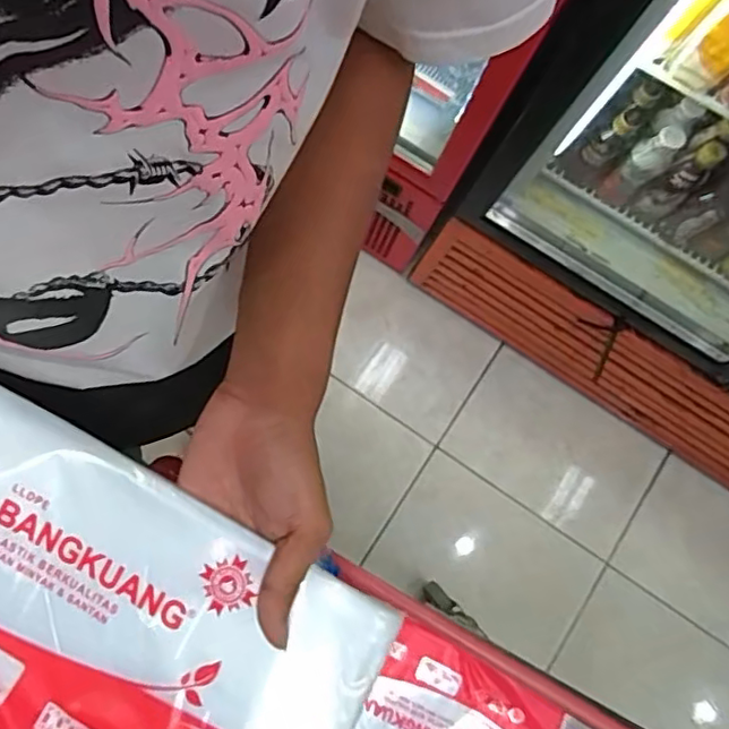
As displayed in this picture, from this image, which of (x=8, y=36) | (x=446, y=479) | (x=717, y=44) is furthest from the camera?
(x=446, y=479)

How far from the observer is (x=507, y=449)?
4.685 ft

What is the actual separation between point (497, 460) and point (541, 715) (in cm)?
83.2

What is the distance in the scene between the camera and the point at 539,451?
144.1 centimetres

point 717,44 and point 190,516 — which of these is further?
point 717,44

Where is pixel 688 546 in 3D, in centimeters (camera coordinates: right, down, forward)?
(63.5, 36.2, 147.1)

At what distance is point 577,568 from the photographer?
1.389m

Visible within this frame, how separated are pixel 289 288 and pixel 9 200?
0.143m

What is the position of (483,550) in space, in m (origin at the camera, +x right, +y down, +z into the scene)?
(0.221, 0.360, 1.366)

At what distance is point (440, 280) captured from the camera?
4.429 ft

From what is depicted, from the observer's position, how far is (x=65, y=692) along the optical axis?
1.095ft

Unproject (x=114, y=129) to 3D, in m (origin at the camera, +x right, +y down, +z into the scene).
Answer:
(-0.103, -0.097, 0.262)

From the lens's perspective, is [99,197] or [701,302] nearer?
[99,197]

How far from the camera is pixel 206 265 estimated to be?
0.340m

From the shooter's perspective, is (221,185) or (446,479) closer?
(221,185)

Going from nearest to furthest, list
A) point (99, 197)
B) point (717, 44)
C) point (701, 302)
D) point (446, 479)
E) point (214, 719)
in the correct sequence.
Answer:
point (99, 197)
point (214, 719)
point (717, 44)
point (701, 302)
point (446, 479)

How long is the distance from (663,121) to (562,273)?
0.252 meters

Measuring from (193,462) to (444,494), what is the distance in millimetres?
1083

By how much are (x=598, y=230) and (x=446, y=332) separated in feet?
1.370

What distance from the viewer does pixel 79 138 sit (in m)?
0.261

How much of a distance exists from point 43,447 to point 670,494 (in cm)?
141.8

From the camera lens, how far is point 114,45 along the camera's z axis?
22.1cm

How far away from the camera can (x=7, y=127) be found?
0.246m
